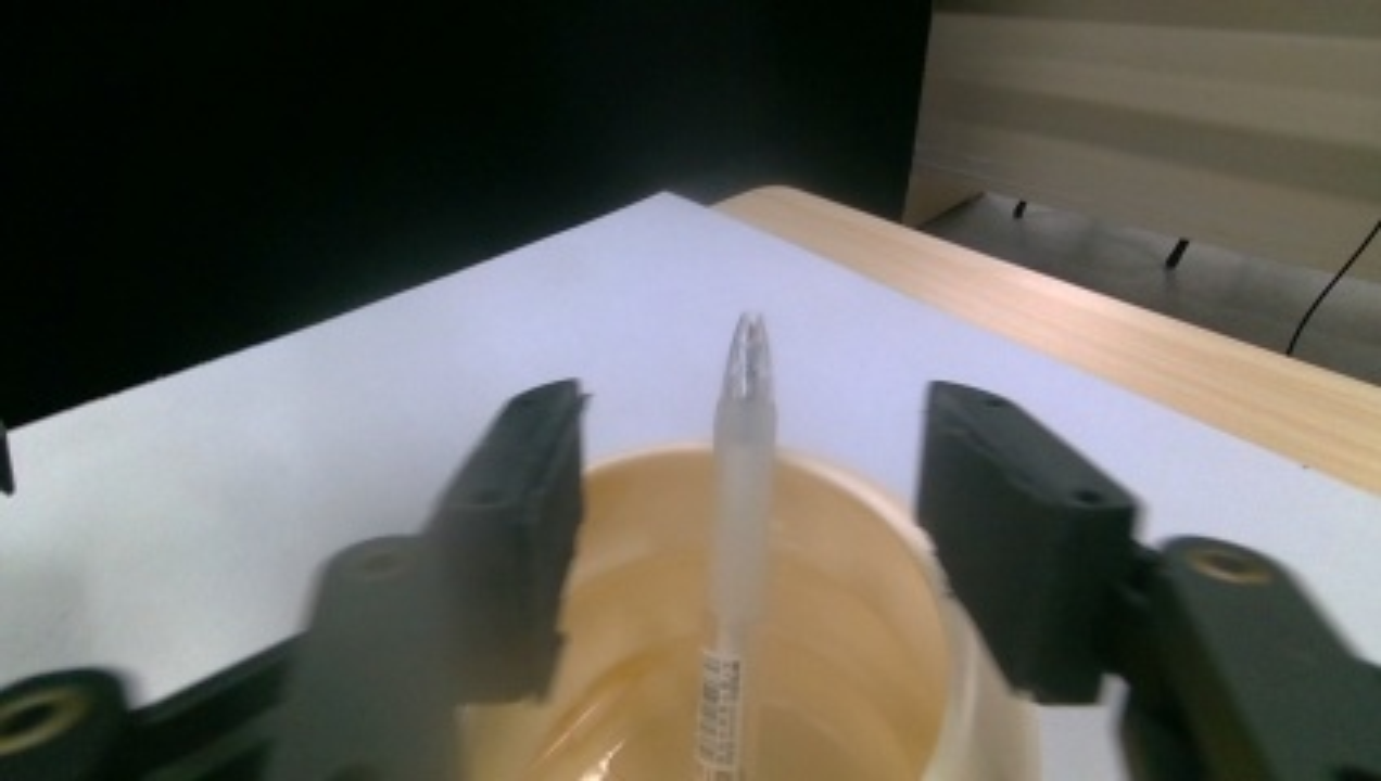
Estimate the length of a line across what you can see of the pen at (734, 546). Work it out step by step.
Physical span ~ 1.0 cm
Opposite edges: (714, 545), (766, 548)
Span in pixels = sqrt((766 - 714)**2 + (548 - 545)**2) = 52 px
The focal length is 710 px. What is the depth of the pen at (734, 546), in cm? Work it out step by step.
Distance = focal length * physical span / span in pixels = 710 * 1.0 / 52 = 13.7 cm
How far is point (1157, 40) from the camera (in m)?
1.149
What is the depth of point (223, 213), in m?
0.704
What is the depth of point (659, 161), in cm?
92.7
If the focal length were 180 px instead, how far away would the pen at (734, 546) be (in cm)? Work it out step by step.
Distance = focal length * physical span / span in pixels = 180 * 1.0 / 52 = 3.5 cm
